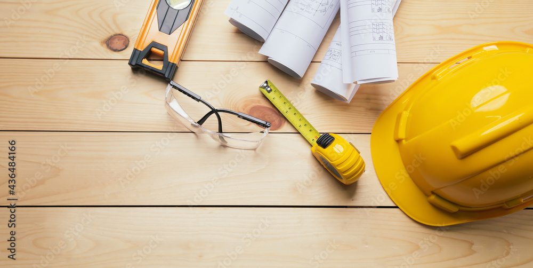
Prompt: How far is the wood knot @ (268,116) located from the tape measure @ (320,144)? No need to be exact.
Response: 9 cm

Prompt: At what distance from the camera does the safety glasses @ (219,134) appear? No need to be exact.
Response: 47 cm

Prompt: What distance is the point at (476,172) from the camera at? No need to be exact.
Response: 40 cm

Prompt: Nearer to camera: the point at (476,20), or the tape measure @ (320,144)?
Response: The tape measure @ (320,144)

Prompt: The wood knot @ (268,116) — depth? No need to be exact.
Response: 50 cm

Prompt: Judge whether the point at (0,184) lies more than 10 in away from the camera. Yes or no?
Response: Yes

